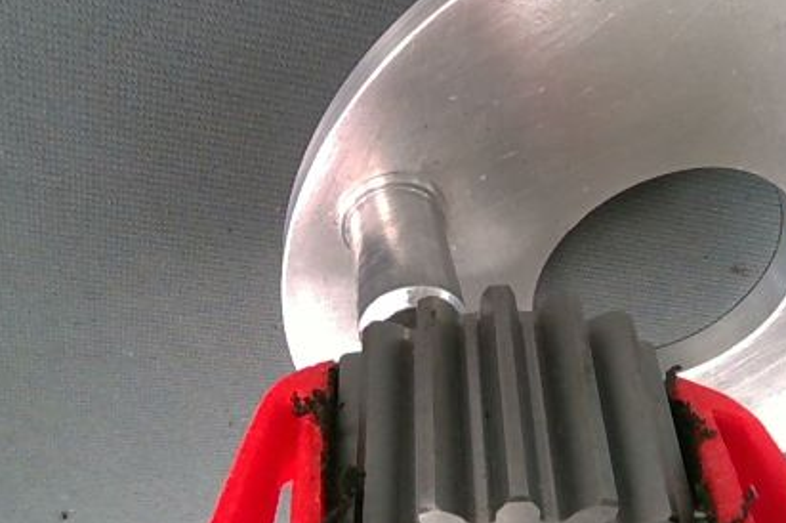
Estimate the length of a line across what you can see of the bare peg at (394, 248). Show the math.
True span ≈ 1.4 cm
Edges: (353, 258), (444, 238)
Span in pixels = √((444 − 353)² + (258 − 238)²) = 93 px
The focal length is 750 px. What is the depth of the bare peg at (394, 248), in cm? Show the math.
Depth = focal length × true span / span in pixels = 750 × 1.4 / 93 = 11.3 cm
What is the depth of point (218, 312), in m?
0.135
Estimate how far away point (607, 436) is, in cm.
7.9
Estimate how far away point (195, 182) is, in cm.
11.9
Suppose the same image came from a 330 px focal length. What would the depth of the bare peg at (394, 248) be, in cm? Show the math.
Depth = focal length × true span / span in pixels = 330 × 1.4 / 93 = 5.0 cm
